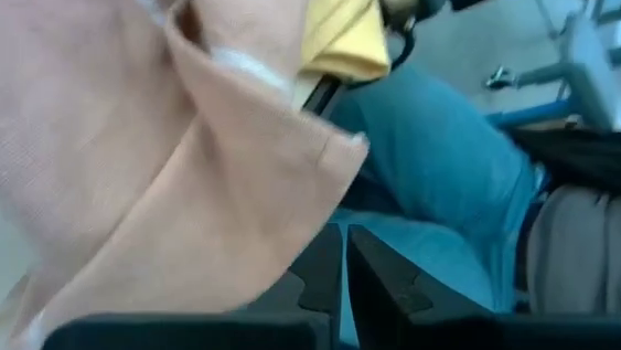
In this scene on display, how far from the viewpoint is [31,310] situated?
14.8 cm

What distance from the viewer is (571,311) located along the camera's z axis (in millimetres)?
508

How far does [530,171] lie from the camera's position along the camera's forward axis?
0.62 meters

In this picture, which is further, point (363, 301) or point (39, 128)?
point (39, 128)

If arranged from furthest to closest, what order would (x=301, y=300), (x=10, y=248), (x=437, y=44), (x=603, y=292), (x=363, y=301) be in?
(x=437, y=44) → (x=603, y=292) → (x=10, y=248) → (x=363, y=301) → (x=301, y=300)

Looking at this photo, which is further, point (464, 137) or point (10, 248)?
point (464, 137)

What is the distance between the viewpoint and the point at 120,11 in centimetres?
17.6

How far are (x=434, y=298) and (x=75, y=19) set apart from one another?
0.623 feet

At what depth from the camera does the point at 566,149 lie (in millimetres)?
618

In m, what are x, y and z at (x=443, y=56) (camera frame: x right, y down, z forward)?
(0.612, -0.542, 1.633)

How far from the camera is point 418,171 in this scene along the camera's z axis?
58.0 cm

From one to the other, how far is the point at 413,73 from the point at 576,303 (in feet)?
1.35

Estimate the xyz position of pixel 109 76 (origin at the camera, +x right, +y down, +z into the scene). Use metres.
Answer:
(-0.097, -0.047, 0.172)

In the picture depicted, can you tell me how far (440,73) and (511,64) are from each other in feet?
2.40

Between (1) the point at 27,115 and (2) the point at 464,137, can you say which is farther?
(2) the point at 464,137

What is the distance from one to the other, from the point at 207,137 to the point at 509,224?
0.56 m

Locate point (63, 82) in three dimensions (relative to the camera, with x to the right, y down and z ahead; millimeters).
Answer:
(-111, -42, 160)

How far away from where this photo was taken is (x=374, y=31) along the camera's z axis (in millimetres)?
260

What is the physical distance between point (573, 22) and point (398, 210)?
387mm

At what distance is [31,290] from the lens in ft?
0.49

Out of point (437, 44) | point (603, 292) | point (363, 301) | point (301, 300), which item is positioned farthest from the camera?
point (437, 44)

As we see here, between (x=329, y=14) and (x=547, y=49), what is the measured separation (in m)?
2.75

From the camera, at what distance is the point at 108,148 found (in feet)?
0.56
